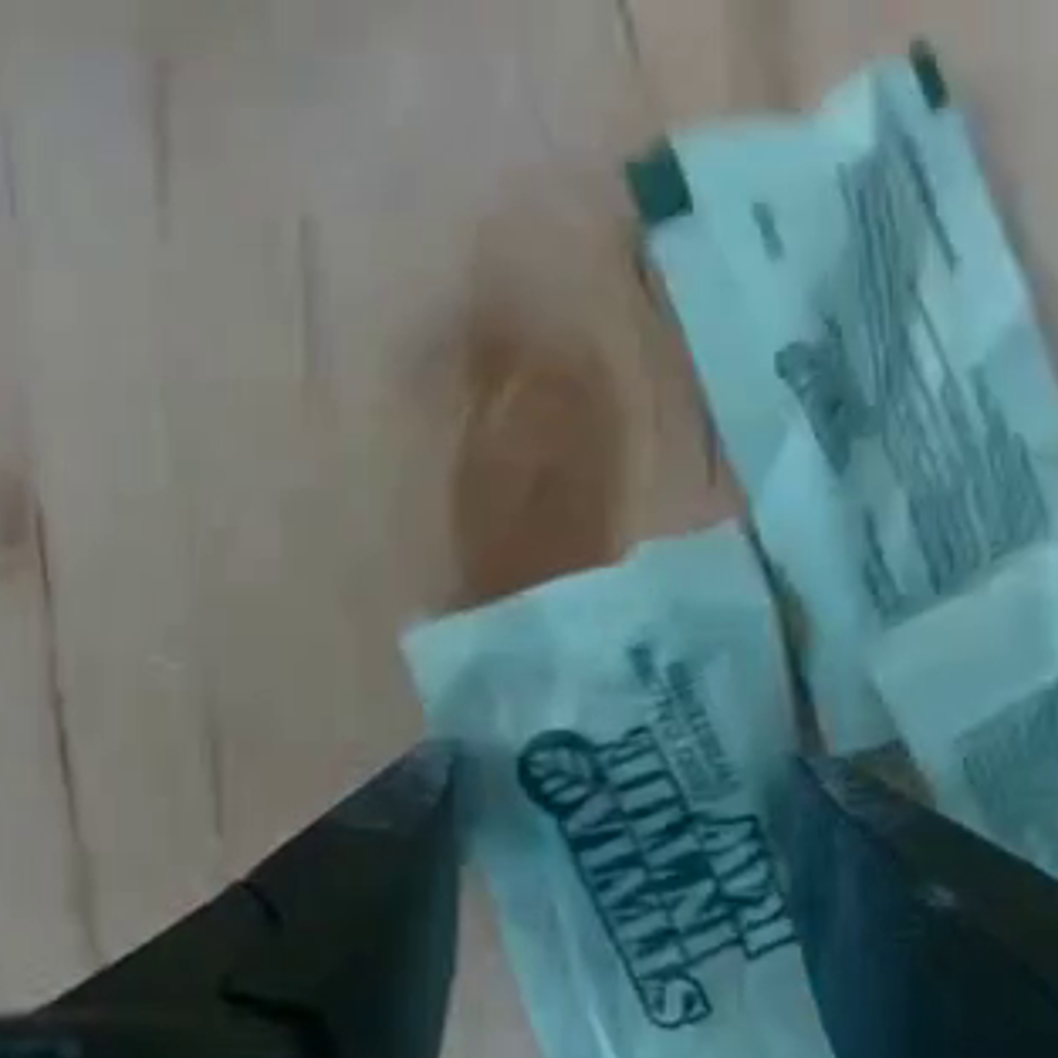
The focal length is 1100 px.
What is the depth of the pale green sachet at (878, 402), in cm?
11.5
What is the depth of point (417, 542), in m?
0.107
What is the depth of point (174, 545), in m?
0.105
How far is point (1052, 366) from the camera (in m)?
0.112
